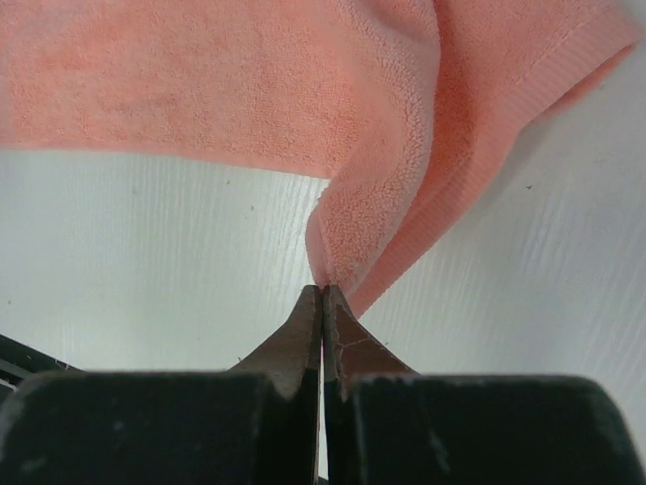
Query: Determine whether the spot at (559, 151) is positioned farther from the camera than the spot at (138, 354).
Result: No
Query: What's the distance from my viewpoint to the spot at (214, 99) in centimeters?
Result: 24.3
Query: I need to know if the spot at (507, 346) is closer than 10 cm to the camera.
Result: No
Query: What depth does the camera see the spot at (65, 259) at in centimeters?
Result: 31.2
Query: The spot at (596, 338) is how far from the camera in centimeters?
Result: 20.2
